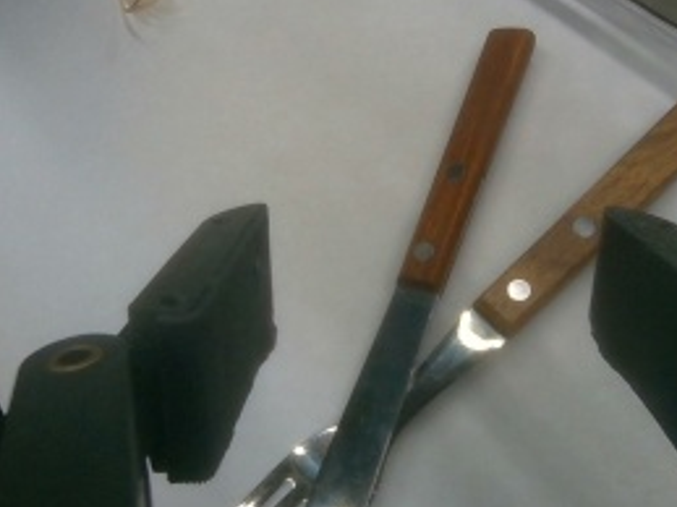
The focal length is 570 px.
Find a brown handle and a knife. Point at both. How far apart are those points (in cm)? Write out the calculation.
Brown handle: at (675, 142), depth ≈ 16.9 cm
Knife: at (367, 422), depth ≈ 14.2 cm
Gap across the image ≈ 11.7 cm
Depth gap = 16.9 - 14.2 = 2.7 cm
Straight-line distance = √(gap across the image² + depth gap²) = √(11.7² + 2.7²) = 12.0 cm
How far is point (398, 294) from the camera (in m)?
0.158
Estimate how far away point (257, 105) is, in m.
0.201
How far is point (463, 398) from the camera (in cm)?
15.1
